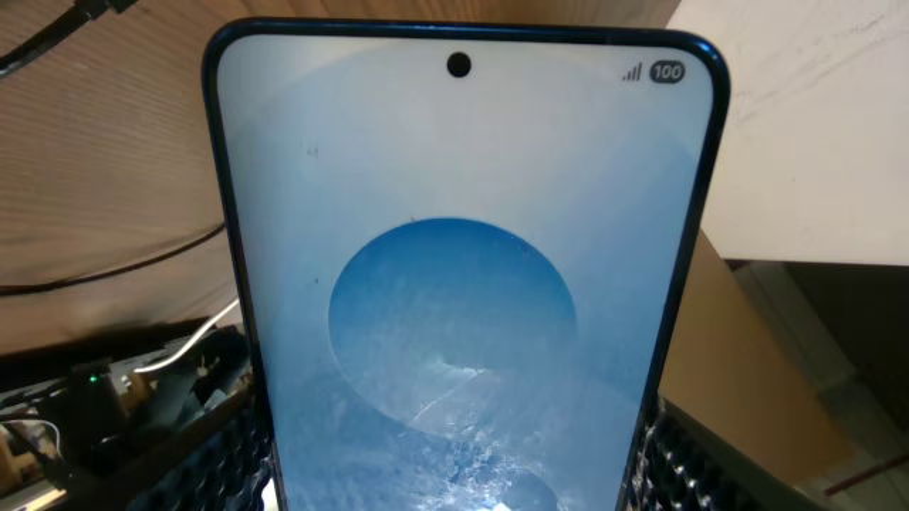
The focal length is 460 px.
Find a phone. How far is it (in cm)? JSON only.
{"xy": [465, 163], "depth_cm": 6.8}
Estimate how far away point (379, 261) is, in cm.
7.4
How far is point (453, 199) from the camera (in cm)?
7.0
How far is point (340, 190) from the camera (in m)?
0.070
